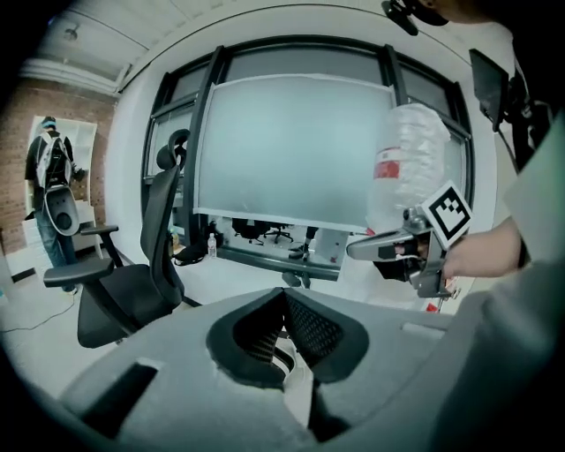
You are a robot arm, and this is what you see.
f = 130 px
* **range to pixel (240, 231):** 118.0 cm.
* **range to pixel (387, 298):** 31.3 cm.
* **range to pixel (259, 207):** 103.2 cm.
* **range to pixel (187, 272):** 84.5 cm.
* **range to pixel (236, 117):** 91.5 cm.
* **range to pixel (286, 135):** 88.4 cm.
